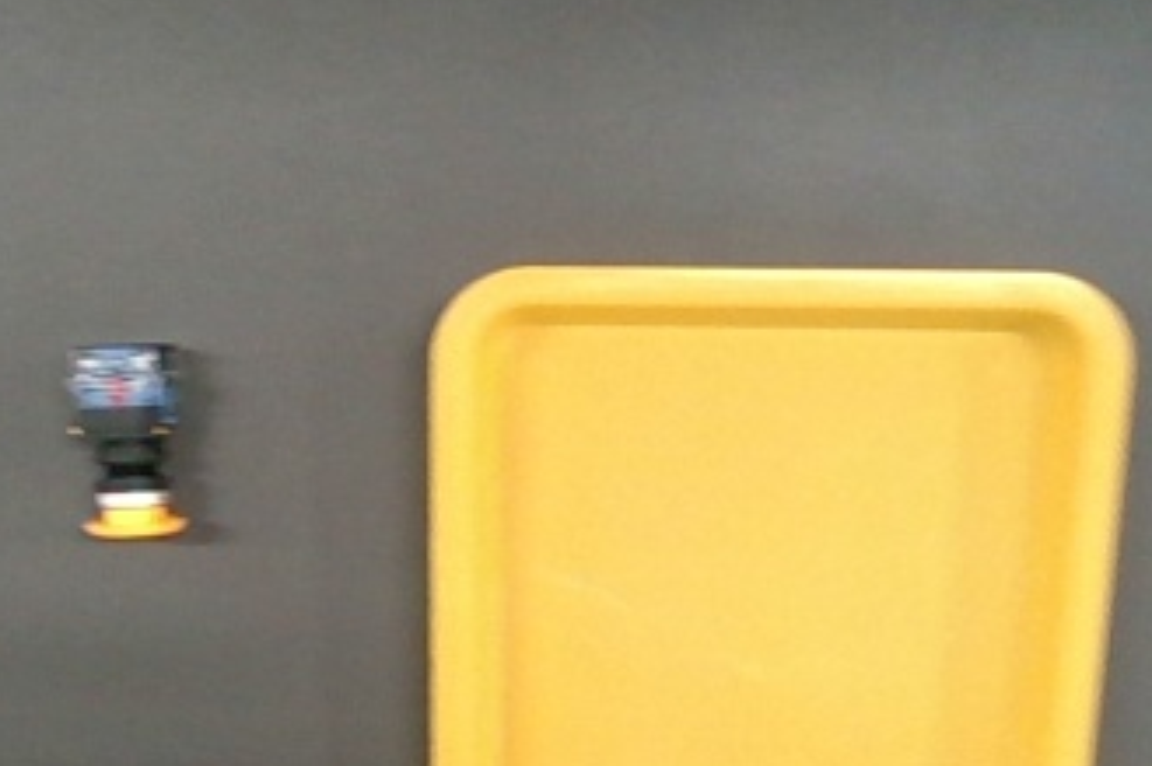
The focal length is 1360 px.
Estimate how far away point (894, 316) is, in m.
0.53
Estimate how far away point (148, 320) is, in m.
0.56
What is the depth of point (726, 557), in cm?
56.4
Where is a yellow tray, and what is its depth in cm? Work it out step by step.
Pixel: (782, 526)
Opposite edges: (437, 658), (1102, 669)
Size in pixels = √((1102 − 437)² + (669 − 658)²) = 665 px
Real size ≈ 26.8 cm
Distance from the camera = focal length × real size ÷ size in pixels = 1360 × 26.8 ÷ 665 = 54.8 cm
